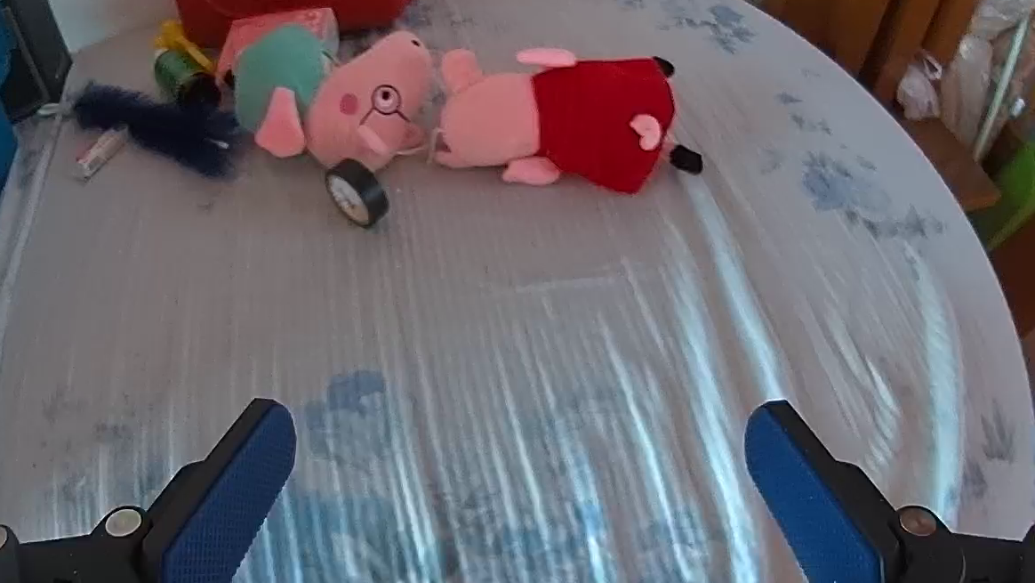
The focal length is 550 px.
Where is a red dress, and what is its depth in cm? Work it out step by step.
Pixel: (588, 103)
Opposite edges: (540, 130), (671, 124)
Size in pixels = √((671 − 540)² + (130 − 124)²) = 131 px
Real size ≈ 10.0 cm
Distance from the camera = focal length × real size ÷ size in pixels = 550 × 10.0 ÷ 131 = 42.0 cm
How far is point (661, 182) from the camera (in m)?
0.464
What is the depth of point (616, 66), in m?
0.417
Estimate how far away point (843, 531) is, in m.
0.066
